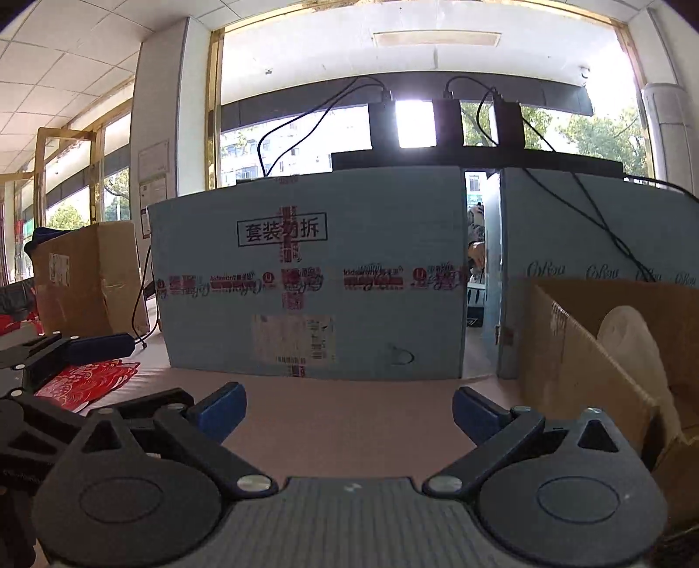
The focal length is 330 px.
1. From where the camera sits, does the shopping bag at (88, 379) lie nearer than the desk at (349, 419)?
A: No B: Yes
A
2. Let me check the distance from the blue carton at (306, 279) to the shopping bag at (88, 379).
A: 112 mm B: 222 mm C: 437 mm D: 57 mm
C
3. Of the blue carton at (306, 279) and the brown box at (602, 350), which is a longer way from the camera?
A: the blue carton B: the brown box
A
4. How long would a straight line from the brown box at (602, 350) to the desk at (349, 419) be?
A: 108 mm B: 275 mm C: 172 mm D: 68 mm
B
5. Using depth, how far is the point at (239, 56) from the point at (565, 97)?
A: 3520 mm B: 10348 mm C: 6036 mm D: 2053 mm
A
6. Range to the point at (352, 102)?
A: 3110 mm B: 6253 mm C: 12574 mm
A
